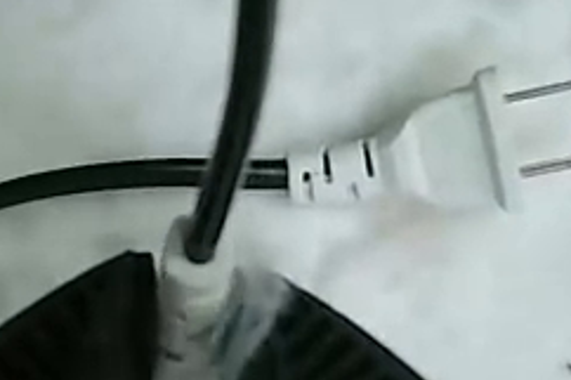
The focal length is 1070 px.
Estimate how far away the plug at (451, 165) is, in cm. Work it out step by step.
Real span ≈ 1.9 cm
Edge pixels: (450, 206), (454, 93)
Apparent span = √((454 − 450)² + (206 − 93)²) = 113 px
Distance = focal length × real span ÷ apparent span = 1070 × 1.9 ÷ 113 = 18.0 cm
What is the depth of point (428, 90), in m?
0.194
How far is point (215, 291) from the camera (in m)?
0.129
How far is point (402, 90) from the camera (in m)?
0.194
